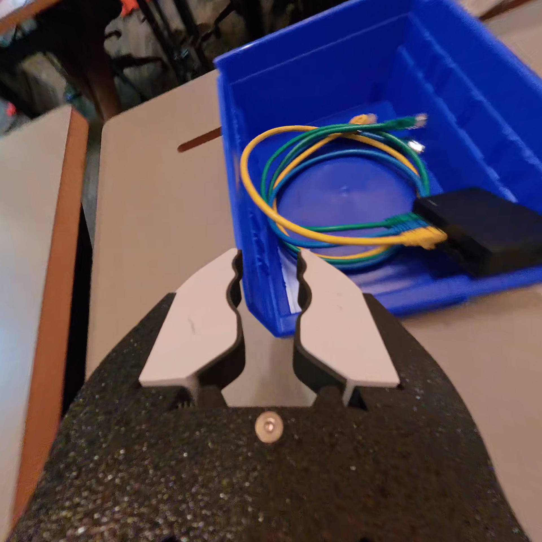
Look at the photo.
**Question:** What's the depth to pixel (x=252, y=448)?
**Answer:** 46 mm.

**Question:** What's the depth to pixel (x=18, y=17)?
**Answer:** 946 mm.

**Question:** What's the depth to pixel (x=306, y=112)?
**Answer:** 303 mm.

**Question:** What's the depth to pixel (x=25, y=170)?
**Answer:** 369 mm.

